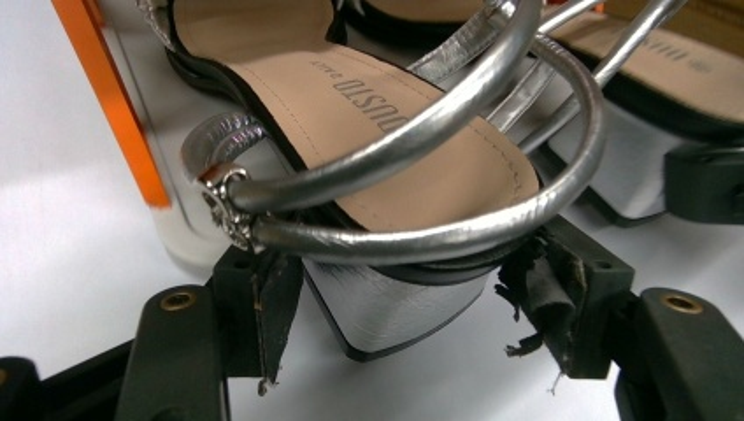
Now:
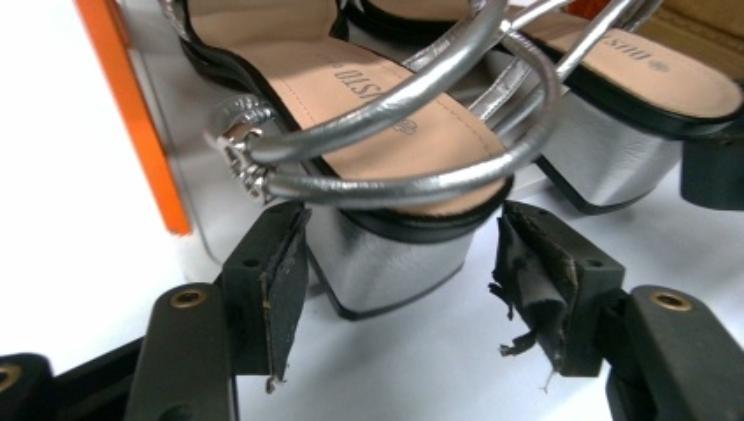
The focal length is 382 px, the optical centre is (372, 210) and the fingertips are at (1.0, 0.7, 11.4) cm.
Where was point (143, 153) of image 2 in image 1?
[119, 133]
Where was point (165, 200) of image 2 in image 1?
[143, 176]
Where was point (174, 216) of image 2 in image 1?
[153, 190]
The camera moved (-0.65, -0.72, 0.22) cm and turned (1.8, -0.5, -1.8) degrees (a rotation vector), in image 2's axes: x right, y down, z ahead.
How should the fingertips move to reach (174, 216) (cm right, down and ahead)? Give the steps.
In image 1: (153, 190)
Lens distortion: small
Without the rotation = (153, 190) rotated by (-1.8, 0.5, 1.8) degrees = (158, 195)
Disparity in y = 195 − 216 = -21 px
Pixels from centre = 195 − 210 = -15 px
Depth = (focal length × move down − pixels from centre × move ahead) ÷ disparity = (382 × (-0.72) − (-15) × 0.22) ÷ (-21) = (-275.04 − (-3.3)) ÷ (-21) = -271.74 ÷ (-21) = 12.9 cm
Right of the camera = (x − centre x) × depth ÷ focal length = (174 − 372) × 12.9 ÷ 382 = -6.7 cm
Down from the camera = (y − centre y) × depth ÷ focal length = (216 − 210) × 12.9 ÷ 382 = 0.2 cm
From the fingertips = (right, down, depth) − fingertips = (-6.7, 0.2, 12.9) − (1.0, 0.7, 11.4) = (-7.7, -0.5, 1.5) cm
Between the fingers? no
